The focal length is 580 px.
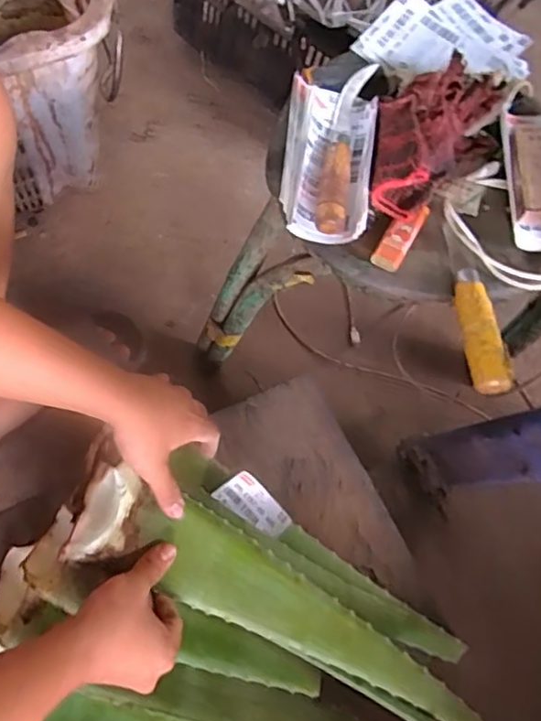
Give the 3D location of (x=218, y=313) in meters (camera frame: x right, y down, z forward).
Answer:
(-0.065, -0.060, 0.671)

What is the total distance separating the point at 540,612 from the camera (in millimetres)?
811

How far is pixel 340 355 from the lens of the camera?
2.825ft

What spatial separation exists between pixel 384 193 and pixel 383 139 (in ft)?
0.17

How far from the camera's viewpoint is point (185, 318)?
0.83 m

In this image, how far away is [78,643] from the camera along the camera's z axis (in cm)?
46.1

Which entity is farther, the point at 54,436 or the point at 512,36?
the point at 54,436

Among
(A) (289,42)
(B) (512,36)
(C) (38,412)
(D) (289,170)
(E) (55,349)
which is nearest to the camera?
(E) (55,349)

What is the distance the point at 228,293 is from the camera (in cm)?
62.2

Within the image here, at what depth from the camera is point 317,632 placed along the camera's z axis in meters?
0.60

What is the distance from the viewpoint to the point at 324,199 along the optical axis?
1.620 feet

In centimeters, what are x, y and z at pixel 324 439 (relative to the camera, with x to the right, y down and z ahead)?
(5.1, 7.8, 70.7)

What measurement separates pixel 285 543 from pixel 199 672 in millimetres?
140

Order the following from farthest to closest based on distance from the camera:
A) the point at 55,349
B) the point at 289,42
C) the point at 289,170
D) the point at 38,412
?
the point at 289,42
the point at 38,412
the point at 289,170
the point at 55,349

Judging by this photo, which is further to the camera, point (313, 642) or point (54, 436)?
point (54, 436)

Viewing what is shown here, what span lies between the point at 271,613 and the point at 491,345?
0.32 m

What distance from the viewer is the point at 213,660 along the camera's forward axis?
608 mm

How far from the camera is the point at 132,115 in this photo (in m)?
0.91

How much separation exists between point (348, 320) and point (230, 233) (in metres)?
0.21

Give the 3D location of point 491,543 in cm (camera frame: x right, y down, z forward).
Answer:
(25.0, 20.2, 82.1)

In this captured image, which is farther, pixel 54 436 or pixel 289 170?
pixel 54 436

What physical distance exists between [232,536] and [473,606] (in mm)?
335

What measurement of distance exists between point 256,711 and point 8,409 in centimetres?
39.3
